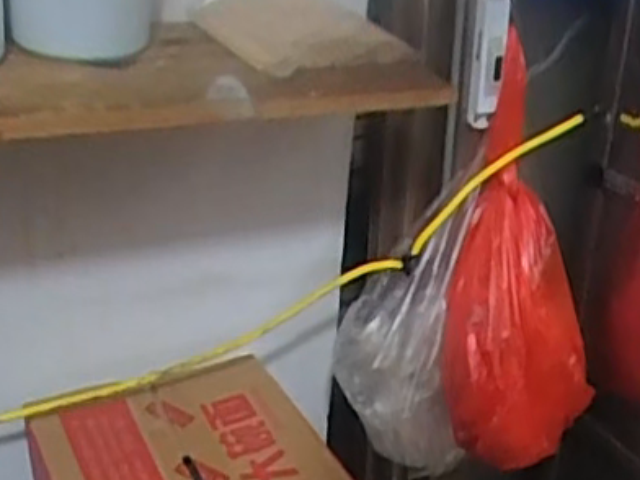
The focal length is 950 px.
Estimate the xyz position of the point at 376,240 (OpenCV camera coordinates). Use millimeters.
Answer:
(67, 1, 1127)

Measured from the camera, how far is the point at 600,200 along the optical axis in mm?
1021

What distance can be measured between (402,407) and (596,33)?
1.493 ft

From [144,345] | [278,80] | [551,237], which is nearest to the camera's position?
[278,80]

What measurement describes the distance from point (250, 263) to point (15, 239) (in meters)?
0.27

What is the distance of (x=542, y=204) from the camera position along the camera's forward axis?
983 mm

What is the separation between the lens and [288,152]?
32.40 inches

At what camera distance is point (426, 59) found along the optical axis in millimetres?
973

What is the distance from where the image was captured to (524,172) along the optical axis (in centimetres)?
96.3

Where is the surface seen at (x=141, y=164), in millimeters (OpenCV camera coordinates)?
(-139, -59, 747)

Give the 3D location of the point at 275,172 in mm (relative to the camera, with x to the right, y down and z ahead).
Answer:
(-40, -60, 853)

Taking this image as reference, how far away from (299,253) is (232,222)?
0.15 meters

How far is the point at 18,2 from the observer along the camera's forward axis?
2.999 feet

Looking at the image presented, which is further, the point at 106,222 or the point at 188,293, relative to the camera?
the point at 188,293

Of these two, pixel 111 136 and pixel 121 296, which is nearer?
pixel 111 136

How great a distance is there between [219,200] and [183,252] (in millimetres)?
107

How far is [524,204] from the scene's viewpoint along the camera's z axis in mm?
972

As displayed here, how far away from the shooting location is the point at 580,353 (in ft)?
3.21

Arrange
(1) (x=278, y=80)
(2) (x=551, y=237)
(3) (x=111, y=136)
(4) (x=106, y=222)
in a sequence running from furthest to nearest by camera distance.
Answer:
(2) (x=551, y=237) → (4) (x=106, y=222) → (1) (x=278, y=80) → (3) (x=111, y=136)

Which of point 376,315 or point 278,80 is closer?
point 278,80

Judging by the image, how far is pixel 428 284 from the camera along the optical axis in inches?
37.66

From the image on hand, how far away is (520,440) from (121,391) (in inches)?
15.38

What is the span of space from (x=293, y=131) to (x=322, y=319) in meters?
0.37
